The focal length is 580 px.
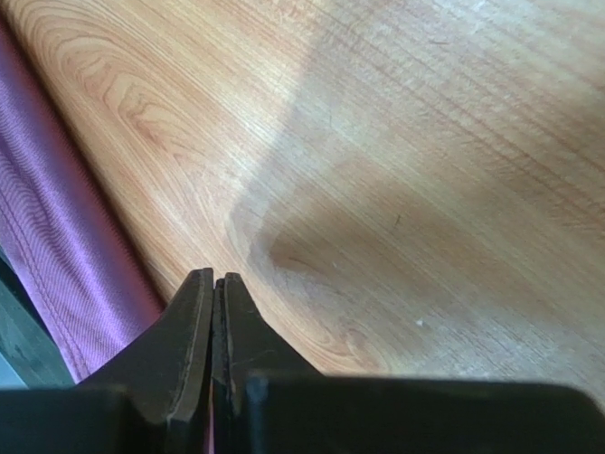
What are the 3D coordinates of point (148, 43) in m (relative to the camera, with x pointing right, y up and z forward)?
(-0.037, 0.045, 0.137)

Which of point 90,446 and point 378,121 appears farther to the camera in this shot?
point 378,121

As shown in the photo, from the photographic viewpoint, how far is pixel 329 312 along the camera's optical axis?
0.479 ft

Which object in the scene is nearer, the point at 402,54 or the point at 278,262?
the point at 402,54

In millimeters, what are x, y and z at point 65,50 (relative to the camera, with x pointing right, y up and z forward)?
(-70, 52, 162)

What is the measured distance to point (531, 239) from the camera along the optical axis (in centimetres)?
10.2

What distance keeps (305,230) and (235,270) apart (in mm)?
35

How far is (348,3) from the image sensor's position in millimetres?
99

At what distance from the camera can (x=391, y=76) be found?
102 mm

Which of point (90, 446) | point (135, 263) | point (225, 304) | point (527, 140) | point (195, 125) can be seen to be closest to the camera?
point (90, 446)

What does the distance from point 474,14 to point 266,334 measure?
2.34 inches

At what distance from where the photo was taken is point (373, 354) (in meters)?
0.143

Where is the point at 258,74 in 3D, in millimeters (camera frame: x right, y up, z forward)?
(-9, 32, 121)

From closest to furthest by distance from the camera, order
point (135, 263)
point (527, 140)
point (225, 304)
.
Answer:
1. point (527, 140)
2. point (225, 304)
3. point (135, 263)

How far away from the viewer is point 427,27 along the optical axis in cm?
9.4

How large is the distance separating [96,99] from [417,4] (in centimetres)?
10.7

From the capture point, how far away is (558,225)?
9.8cm

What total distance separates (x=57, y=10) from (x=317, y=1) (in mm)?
91

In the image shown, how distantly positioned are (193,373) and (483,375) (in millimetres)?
66

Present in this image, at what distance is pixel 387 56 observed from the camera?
0.329 ft

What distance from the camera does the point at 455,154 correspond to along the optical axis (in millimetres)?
102

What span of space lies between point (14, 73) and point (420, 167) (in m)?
0.134

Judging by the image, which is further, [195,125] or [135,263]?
[135,263]
